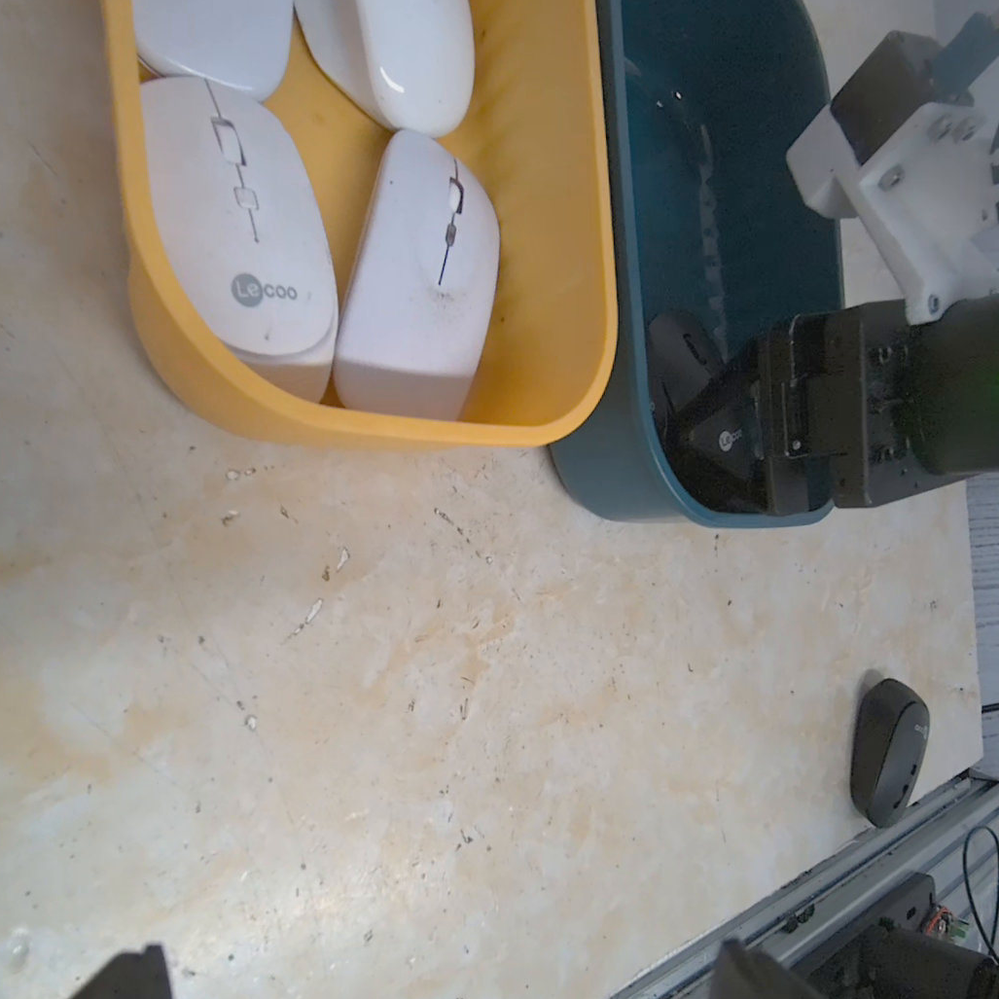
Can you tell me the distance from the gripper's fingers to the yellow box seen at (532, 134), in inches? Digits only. 10.6
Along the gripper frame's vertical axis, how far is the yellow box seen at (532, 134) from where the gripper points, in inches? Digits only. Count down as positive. -4.8
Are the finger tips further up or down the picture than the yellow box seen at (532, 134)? down
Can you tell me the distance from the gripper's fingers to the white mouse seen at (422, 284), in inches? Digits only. 8.1
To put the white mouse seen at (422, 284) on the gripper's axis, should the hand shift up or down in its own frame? up
